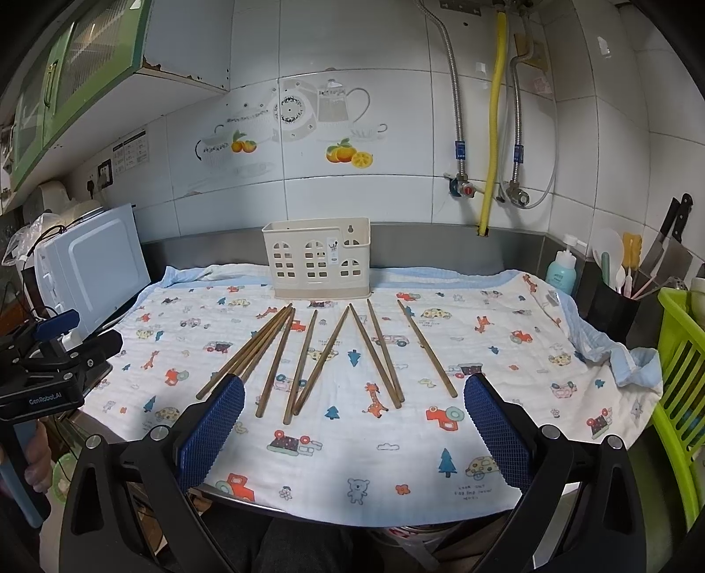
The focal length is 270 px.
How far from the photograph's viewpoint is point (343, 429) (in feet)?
0.897

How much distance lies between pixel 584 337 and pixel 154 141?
1.061 m

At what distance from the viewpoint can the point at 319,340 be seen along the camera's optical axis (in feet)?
1.355

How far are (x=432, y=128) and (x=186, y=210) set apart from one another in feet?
2.105

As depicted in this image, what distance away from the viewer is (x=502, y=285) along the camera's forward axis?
0.534m

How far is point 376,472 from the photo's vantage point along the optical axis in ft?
0.734

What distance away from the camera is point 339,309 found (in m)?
0.487

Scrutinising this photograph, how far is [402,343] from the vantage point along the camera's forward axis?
0.400m

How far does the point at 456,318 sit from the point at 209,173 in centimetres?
64.5

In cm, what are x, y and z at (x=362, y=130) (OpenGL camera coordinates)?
(2.2, 35.8, -49.4)

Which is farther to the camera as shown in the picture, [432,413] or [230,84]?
[230,84]

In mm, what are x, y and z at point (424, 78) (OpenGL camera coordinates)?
(156, 471, -419)

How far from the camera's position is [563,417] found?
0.790 ft

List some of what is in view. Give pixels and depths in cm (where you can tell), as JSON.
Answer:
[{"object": "green rack", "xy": [678, 374]}, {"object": "teal bottle", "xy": [562, 269], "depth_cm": 42.1}]

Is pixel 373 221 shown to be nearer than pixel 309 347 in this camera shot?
No

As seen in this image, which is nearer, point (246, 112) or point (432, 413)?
point (432, 413)

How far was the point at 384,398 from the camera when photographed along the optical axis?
12.24 inches

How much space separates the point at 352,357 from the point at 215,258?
0.475 meters
